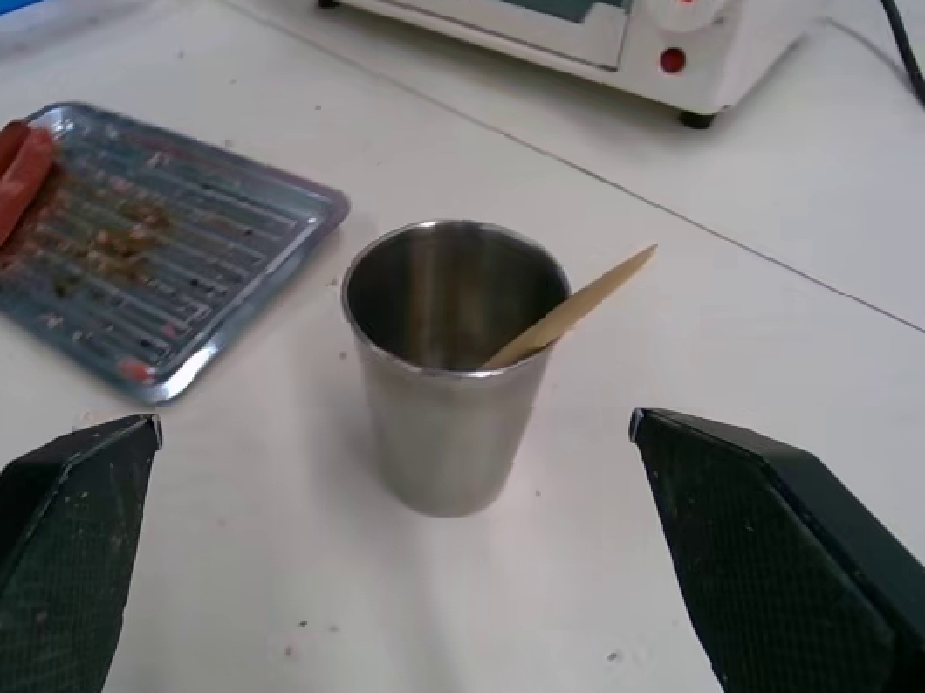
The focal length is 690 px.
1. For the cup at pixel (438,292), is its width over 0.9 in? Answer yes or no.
Yes.
